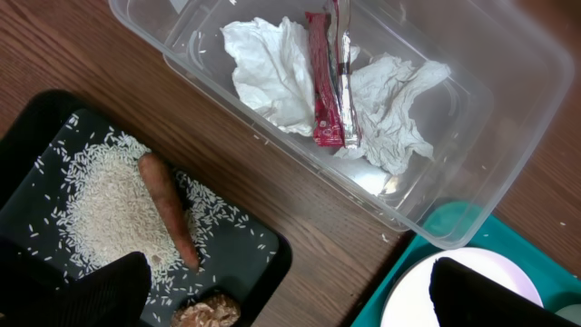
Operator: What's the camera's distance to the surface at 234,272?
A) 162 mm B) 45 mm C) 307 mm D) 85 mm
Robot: C
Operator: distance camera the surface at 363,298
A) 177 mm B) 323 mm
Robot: B
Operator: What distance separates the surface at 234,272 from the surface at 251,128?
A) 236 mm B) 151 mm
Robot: B
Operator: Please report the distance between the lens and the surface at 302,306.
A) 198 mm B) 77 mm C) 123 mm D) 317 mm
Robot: D
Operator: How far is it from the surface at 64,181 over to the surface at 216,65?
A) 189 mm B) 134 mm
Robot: A
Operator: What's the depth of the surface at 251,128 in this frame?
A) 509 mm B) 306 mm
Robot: B
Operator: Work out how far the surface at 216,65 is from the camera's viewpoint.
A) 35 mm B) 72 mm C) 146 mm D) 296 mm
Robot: D
